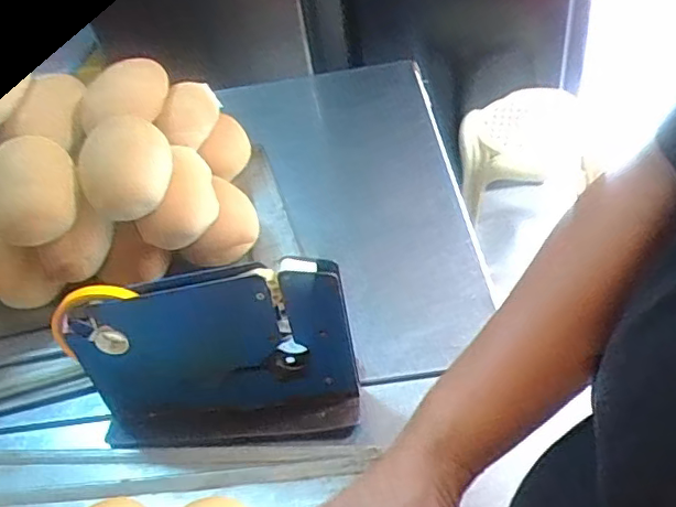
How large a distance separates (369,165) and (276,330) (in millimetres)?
368

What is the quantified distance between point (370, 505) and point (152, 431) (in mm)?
300

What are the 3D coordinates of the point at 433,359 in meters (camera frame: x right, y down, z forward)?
(0.083, 0.093, 0.535)

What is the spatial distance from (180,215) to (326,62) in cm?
110.2

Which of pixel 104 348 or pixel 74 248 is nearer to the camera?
pixel 104 348

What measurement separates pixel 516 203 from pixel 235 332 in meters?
1.336

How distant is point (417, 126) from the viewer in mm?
792

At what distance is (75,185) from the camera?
572mm

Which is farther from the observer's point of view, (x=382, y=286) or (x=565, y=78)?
(x=565, y=78)

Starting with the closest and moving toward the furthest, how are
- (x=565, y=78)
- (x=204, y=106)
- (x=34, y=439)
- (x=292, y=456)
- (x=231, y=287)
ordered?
(x=231, y=287)
(x=292, y=456)
(x=34, y=439)
(x=204, y=106)
(x=565, y=78)

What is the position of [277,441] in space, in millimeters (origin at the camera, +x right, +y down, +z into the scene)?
(-48, 150, 489)

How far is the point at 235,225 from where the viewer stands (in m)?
0.631

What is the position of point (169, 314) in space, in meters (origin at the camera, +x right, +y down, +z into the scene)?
(-0.124, 0.045, 0.447)

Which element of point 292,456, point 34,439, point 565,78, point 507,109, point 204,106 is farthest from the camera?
point 565,78

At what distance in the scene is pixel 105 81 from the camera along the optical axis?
2.189 ft

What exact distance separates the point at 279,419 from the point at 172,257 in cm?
20.7

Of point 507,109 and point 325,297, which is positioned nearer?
point 325,297

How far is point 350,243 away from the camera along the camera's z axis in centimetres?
68.1

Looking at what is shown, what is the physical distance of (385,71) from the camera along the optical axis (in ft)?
2.934

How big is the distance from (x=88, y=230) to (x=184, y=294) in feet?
0.602

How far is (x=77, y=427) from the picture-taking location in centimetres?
53.8

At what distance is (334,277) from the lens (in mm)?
431

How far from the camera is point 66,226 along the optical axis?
55.2 centimetres
